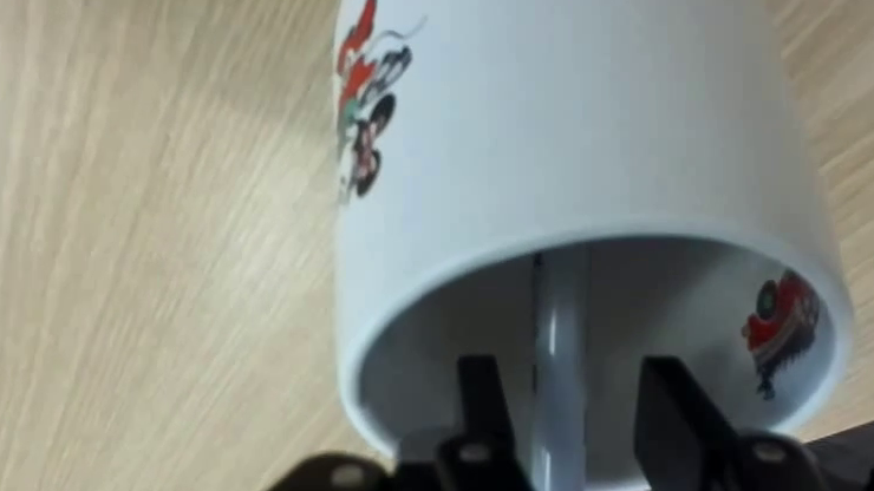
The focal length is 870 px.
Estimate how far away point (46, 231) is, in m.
0.260
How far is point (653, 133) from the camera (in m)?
0.127
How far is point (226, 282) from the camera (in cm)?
28.2
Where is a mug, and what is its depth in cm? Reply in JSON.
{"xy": [568, 124], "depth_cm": 12.8}
